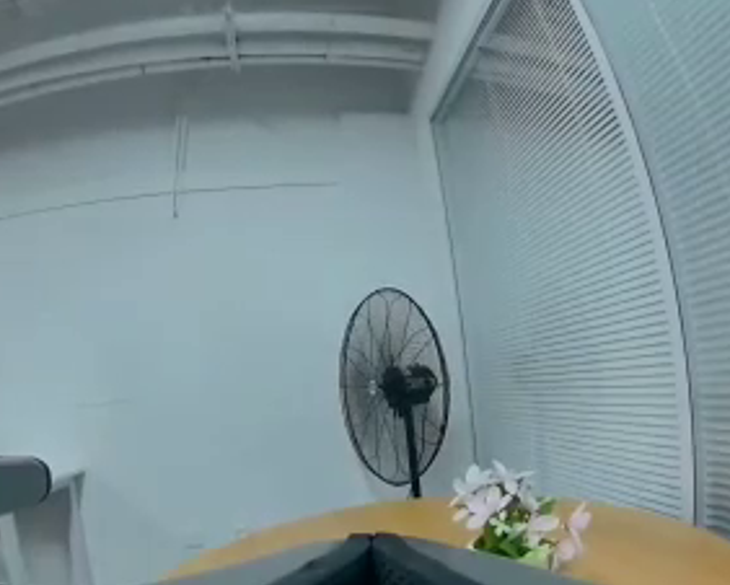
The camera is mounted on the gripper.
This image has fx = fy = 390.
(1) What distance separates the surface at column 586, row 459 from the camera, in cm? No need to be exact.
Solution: 94 cm or so.
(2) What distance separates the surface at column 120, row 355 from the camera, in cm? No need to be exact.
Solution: 176 cm or so.
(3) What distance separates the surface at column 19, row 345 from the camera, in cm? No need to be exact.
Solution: 169 cm or so.
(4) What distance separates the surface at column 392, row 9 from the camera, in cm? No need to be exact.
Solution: 226 cm or so.
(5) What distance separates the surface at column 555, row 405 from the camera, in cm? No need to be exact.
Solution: 110 cm or so.
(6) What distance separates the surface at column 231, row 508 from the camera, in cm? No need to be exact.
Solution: 165 cm or so.
